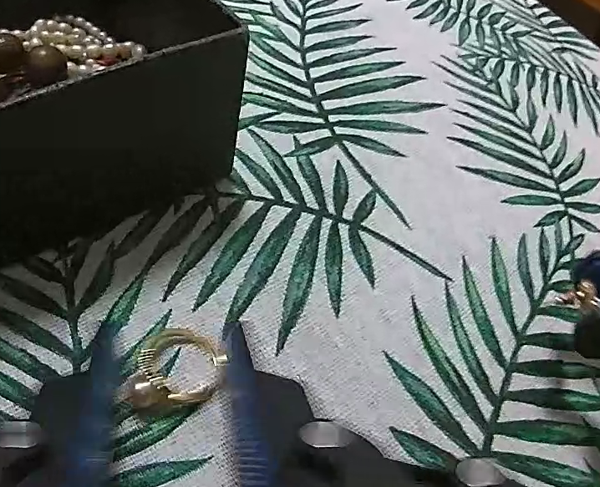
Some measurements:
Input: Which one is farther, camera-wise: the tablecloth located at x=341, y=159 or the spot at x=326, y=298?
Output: The tablecloth located at x=341, y=159
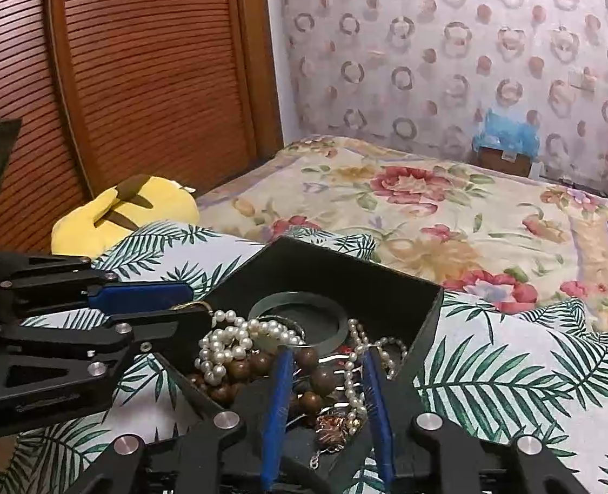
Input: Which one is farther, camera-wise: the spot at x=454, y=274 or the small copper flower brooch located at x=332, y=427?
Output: The spot at x=454, y=274
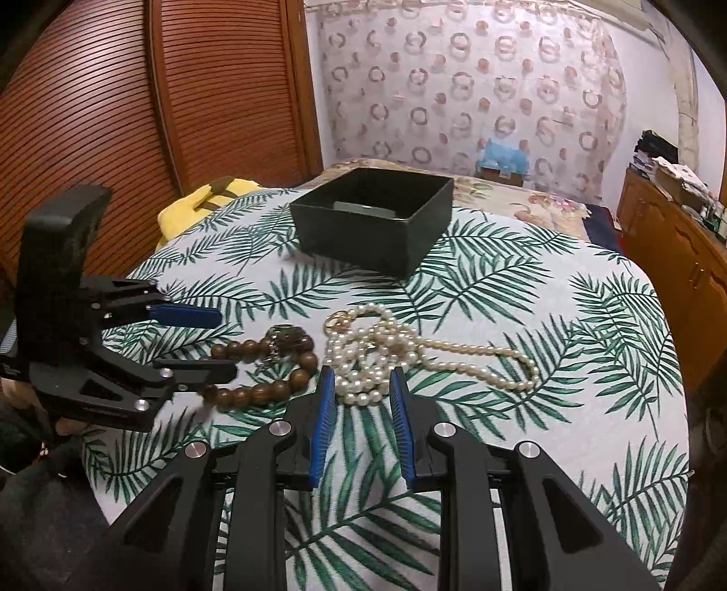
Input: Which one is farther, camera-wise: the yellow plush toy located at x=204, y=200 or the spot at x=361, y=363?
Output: The yellow plush toy located at x=204, y=200
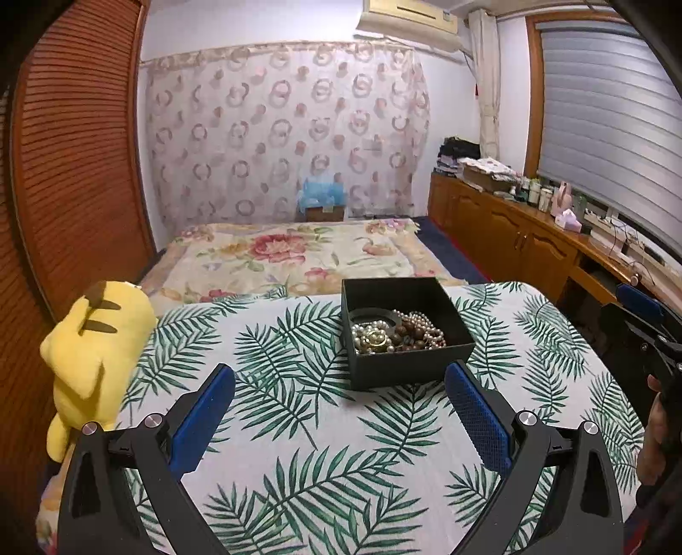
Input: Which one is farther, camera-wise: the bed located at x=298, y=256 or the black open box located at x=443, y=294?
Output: The bed
